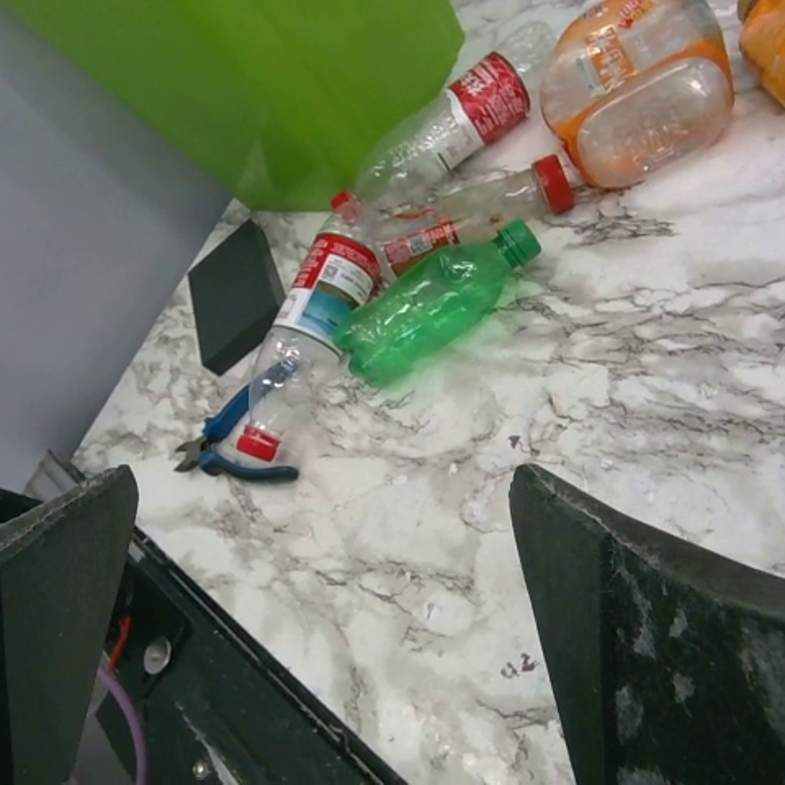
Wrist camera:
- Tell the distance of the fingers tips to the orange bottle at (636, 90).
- I estimate 0.383 m.
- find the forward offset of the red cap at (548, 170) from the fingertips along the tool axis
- 0.333 m.
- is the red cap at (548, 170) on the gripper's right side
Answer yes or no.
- yes
